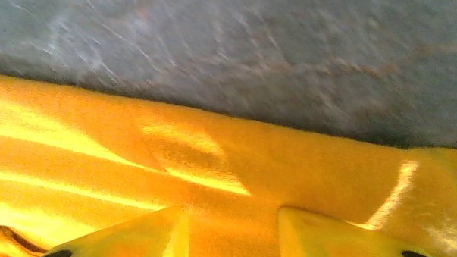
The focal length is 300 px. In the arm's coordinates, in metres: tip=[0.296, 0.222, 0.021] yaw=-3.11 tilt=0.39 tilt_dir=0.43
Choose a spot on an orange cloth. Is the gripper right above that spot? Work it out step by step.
Orange cloth: at (82, 160)
Spot straight below the gripper: (236, 219)
Offset right in the picture ≈ -0.056 m
Offset up in the picture ≈ 0.010 m
Picture right, in the arm's axes = (cos(yaw), sin(yaw)) = (cos(-3.11), sin(-3.11)) = (-1.000, -0.032)
Picture up, in the arm's axes = (-sin(yaw), cos(yaw)) = (0.032, -1.000)
Move = offset right * picture right + offset up * picture up = -0.056 * (-1.000, -0.032) + 0.010 * (0.032, -1.000) = (0.056, -0.008) m
Target = tip + move = (0.296, 0.222) + (0.056, -0.008) = (0.352, 0.214) m
Length of the move = sqrt(0.056^2 + (-0.008)^2) = 0.057 m
Lined up (within 0.02 m)? 0.057 >= 0.02, so no
